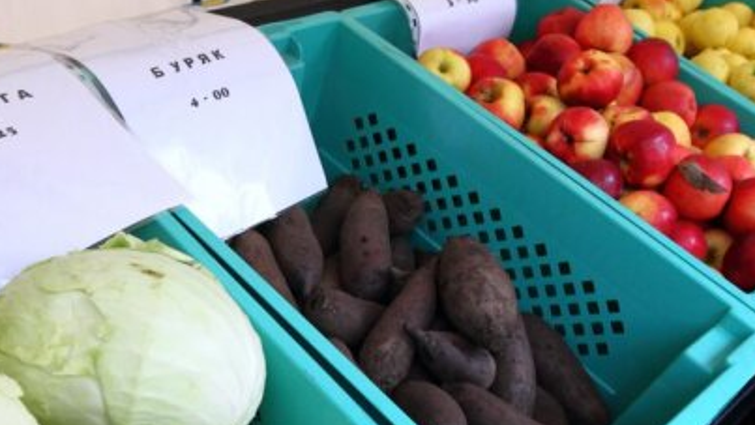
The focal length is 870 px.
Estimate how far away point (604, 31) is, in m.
1.767
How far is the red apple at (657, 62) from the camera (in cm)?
178.6
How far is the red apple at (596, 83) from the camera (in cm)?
166.8
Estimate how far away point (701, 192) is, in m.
1.526
